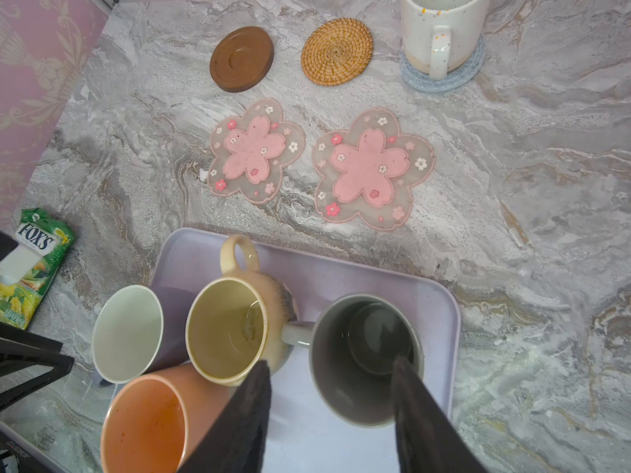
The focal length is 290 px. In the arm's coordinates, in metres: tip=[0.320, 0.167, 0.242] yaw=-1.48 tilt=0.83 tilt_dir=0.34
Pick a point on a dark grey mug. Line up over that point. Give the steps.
Dark grey mug: pixel (360, 335)
Spot straight below the gripper: (380, 336)
Error right in the picture ≈ -0.022 m
Error up in the picture ≈ 0.001 m
Picture right, in the arm's axes = (cos(yaw), sin(yaw)) = (cos(-1.48), sin(-1.48)) = (0.091, -0.996)
Picture up, in the arm's axes = (-sin(yaw), cos(yaw)) = (0.996, 0.091)
Move = error right * picture right + error up * picture up = -0.022 * (0.091, -0.996) + 0.001 * (0.996, 0.091) = (-0.001, 0.022) m
Target = tip + move = (0.320, 0.167) + (-0.001, 0.022) = (0.319, 0.189) m
Length of the move = sqrt((-0.001)^2 + 0.022^2) = 0.022 m
Lined up to begin with (within 0.02 m)? 0.022 >= 0.02, so no
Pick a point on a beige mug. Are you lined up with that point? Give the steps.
Beige mug: pixel (224, 330)
Spot straight below the gripper: (380, 336)
Error right in the picture ≈ -0.159 m
Error up in the picture ≈ 0.005 m
Picture right, in the arm's axes = (cos(yaw), sin(yaw)) = (cos(-1.48), sin(-1.48)) = (0.091, -0.996)
Picture up, in the arm's axes = (-sin(yaw), cos(yaw)) = (0.996, 0.091)
Move = error right * picture right + error up * picture up = -0.159 * (0.091, -0.996) + 0.005 * (0.996, 0.091) = (-0.009, 0.159) m
Target = tip + move = (0.320, 0.167) + (-0.009, 0.159) = (0.311, 0.326) m
Length of the move = sqrt((-0.009)^2 + 0.159^2) = 0.159 m
Lined up (within 0.02 m)? 0.159 >= 0.02, so no
